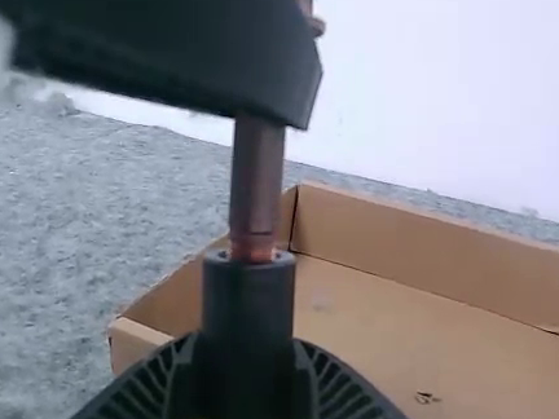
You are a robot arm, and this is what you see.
Prompt: I'd like the distance from the camera to pixel 511,408.
Response: Approximately 0.25 metres.

Prompt: I'd like to know which is nearer the camera: pixel 44,234 or pixel 158,117.
Response: Pixel 44,234.

Prompt: I'd like to know which is nearer the camera: pixel 417,243 or pixel 86,356.
Response: Pixel 86,356.

Prompt: Which has the larger depth value, pixel 519,251 or pixel 54,330?
Response: Pixel 519,251.

